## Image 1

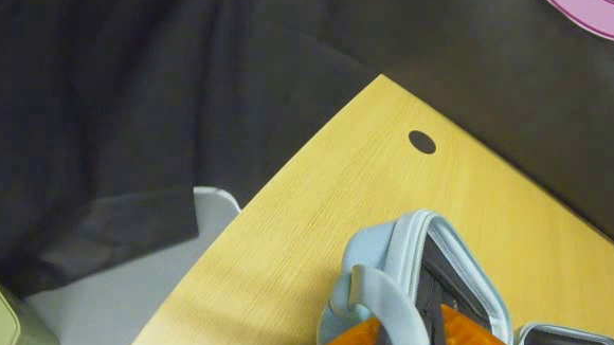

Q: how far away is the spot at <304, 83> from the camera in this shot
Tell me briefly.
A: The camera is 71.3 centimetres from the spot at <304, 83>.
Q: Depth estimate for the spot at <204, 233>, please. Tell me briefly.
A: It's about 112.3 centimetres away.
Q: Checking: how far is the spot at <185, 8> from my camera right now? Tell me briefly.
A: Approximately 55.4 centimetres.
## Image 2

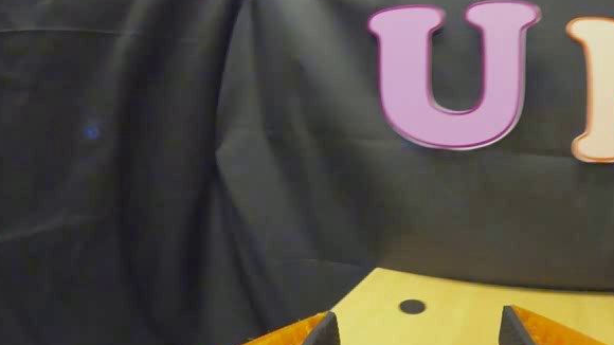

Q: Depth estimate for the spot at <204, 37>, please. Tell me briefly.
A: About 73.6 centimetres from the camera.
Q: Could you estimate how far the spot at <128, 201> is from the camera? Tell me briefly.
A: The depth is 68.3 centimetres.
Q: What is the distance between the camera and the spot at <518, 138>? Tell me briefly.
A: Close to 50.0 centimetres.
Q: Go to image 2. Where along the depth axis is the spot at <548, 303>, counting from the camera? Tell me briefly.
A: Roughly 47.7 centimetres from the viewpoint.
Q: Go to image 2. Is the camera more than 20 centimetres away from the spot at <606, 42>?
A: Yep
